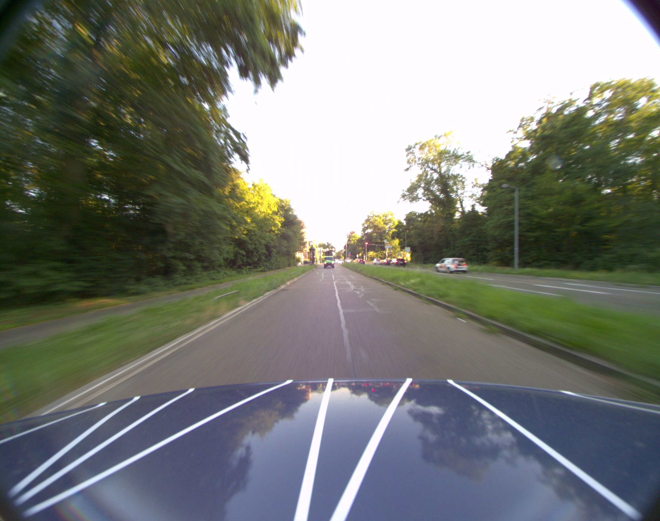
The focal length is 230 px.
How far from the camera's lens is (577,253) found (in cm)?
1889

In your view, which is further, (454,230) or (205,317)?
(454,230)

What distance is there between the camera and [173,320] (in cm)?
566

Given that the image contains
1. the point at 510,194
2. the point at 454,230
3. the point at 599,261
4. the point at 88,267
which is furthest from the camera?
the point at 454,230

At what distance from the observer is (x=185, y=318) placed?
6.25 m

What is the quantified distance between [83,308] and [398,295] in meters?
11.9

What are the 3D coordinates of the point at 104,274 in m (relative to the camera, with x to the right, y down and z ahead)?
(-8.93, 0.44, 9.13)

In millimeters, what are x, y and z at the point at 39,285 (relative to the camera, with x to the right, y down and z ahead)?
(-8775, 661, 6972)

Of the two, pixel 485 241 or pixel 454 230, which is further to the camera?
pixel 454 230

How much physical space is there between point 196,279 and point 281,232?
18.6m

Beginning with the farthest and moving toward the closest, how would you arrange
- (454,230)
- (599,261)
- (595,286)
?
1. (454,230)
2. (599,261)
3. (595,286)

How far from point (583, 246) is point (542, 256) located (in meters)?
3.02

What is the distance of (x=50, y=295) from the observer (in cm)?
844

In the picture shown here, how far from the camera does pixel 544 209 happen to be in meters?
18.6

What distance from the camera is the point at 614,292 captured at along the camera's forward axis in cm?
986

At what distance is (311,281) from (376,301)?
9.79 metres

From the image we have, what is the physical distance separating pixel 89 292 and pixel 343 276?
17.1m

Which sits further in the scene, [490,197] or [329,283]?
[490,197]

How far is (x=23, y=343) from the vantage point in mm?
5045

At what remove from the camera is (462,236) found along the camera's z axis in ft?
108

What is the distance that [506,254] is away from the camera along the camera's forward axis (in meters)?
25.5

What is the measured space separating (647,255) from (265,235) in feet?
108

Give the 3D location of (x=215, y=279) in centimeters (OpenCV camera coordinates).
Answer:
(-893, 128, 1779)
